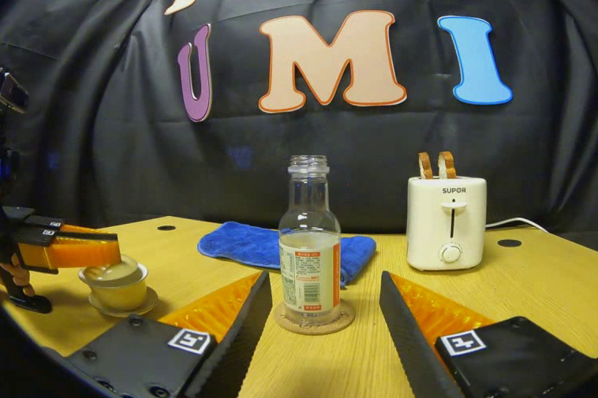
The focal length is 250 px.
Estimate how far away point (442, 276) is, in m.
0.34
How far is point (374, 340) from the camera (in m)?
0.20
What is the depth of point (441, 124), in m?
0.56
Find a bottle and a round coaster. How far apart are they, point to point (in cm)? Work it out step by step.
Bottle: pixel (309, 225), depth ≈ 22.5 cm
Round coaster: pixel (309, 329), depth ≈ 21.4 cm
Gap in the image plane ≈ 13.4 cm
Depth gap = 22.5 - 21.4 = 1.1 cm
Total distance = sqrt(gap in the image plane^2 + depth gap^2) = sqrt(13.4^2 + 1.1^2) = 13.4 cm
